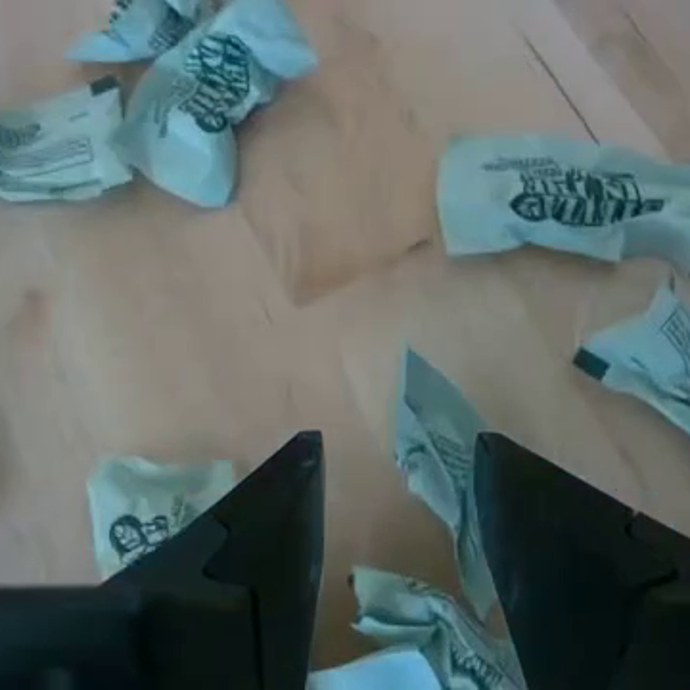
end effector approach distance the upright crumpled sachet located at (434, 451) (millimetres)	9
